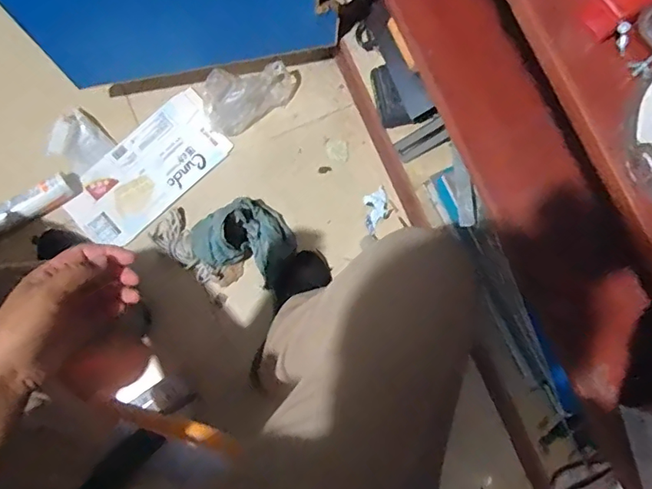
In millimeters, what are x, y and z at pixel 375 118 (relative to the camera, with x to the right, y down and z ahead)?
(88, -223, 902)

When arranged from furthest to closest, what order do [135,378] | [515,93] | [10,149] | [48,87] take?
[10,149]
[48,87]
[135,378]
[515,93]

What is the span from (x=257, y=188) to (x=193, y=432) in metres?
0.529

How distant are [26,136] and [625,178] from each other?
1821 mm

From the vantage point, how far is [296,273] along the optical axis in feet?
3.106

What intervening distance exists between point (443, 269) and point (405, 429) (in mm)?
156

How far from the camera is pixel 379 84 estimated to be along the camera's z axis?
90.1 centimetres

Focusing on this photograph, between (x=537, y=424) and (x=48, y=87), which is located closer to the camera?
(x=537, y=424)

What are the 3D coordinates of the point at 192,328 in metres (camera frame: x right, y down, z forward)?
(-0.253, 0.160, 0.947)

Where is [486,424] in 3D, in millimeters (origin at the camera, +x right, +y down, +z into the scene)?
(290, 327, 931)

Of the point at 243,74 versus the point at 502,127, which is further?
the point at 243,74

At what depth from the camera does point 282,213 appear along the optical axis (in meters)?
0.985

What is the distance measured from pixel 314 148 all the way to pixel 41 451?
0.707 m

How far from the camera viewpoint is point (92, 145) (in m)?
0.972

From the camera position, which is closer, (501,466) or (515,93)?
(515,93)

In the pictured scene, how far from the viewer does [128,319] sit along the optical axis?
924 millimetres

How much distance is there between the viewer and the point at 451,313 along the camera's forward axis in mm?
507

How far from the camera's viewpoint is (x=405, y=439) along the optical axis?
0.474 meters

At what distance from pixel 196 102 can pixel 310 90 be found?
0.230 m

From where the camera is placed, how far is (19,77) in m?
1.439

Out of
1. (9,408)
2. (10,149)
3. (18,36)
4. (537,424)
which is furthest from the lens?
(10,149)

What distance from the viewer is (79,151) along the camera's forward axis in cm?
97.1

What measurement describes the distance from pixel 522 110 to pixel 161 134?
26.25 inches
